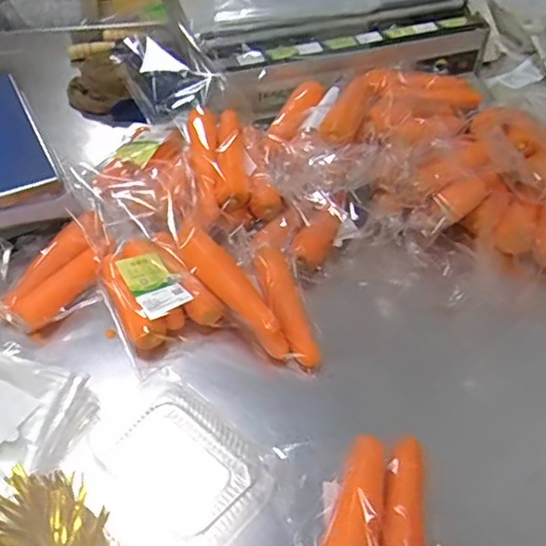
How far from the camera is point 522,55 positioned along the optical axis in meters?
1.28

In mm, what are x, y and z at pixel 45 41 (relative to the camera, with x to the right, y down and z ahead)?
(-601, -603, 1478)

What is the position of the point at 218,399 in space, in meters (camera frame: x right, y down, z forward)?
(-0.065, 0.150, 0.643)

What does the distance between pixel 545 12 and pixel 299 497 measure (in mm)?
1215

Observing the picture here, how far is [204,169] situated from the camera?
2.647ft

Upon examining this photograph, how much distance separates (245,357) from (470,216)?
43.4cm

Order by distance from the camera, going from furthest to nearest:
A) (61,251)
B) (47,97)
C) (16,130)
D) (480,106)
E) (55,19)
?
1. (47,97)
2. (55,19)
3. (480,106)
4. (16,130)
5. (61,251)

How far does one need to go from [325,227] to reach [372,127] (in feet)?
0.64

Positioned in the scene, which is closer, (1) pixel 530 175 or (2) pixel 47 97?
(1) pixel 530 175

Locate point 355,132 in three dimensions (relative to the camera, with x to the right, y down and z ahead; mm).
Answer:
(120, -204, 857)

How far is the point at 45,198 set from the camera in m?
0.78

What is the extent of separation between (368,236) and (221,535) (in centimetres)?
47.3

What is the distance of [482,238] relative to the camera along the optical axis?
0.78 meters

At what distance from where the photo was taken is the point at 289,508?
566 mm

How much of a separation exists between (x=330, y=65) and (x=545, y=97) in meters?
0.46

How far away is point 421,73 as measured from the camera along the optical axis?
1030 mm

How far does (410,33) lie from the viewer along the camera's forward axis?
1.07 meters

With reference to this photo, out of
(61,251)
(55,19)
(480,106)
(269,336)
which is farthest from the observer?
(55,19)

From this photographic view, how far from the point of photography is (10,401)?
0.59 meters

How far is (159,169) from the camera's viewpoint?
0.82 meters

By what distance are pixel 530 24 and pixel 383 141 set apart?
69.6cm

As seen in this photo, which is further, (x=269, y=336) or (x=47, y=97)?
(x=47, y=97)

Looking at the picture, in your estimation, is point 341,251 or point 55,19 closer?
point 341,251
